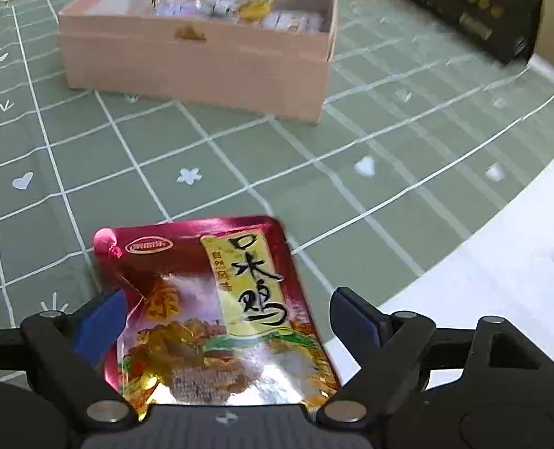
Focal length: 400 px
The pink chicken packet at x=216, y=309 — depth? ~6.7 inches.
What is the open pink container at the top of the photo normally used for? It is normally used for holding and storing small items.
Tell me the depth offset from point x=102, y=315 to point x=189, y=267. ~2.9 inches.
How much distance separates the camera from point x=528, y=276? ~8.2 inches.
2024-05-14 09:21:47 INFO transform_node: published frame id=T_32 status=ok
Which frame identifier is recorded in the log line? T_32
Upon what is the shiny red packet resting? The packet is resting on a green cloth with a white grid pattern.
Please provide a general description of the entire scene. A shiny red packet with Chinese characters on a yellow label lies on a green cloth patterned with white lines and small hearts. An open pink box with items inside stands behind it, and a plain white surface is visible to the right. Black gripper parts with blue pads extend into the lower part of the view.
